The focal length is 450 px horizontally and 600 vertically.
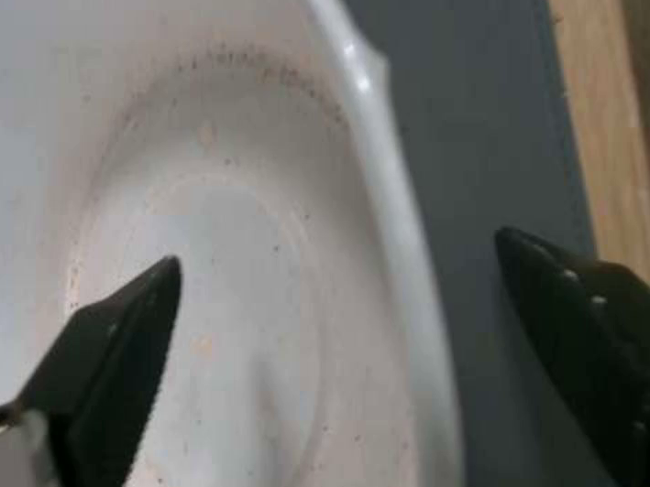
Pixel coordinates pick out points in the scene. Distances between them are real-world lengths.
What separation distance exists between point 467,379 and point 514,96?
0.258 feet

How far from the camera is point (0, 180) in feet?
0.61

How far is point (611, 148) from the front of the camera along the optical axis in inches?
5.90

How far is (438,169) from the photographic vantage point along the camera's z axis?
6.74 inches

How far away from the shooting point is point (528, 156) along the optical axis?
0.522ft

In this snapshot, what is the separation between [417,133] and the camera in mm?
174

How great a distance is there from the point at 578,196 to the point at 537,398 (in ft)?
0.18

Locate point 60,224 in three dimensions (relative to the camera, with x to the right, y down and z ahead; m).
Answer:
(-0.126, -0.007, 0.204)

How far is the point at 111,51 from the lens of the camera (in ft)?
0.60

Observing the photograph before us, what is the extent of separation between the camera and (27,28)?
0.553ft

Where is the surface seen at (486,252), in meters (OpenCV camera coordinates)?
(0.058, 0.002, 0.166)

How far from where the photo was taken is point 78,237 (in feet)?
0.68

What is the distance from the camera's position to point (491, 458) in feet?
0.55

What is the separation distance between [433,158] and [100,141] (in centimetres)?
14.7

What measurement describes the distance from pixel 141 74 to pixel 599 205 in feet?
0.59

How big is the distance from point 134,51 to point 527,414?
187 mm

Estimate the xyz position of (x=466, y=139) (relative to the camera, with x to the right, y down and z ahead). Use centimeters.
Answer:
(5.2, -2.9, 16.7)

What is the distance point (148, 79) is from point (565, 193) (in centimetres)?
16.7
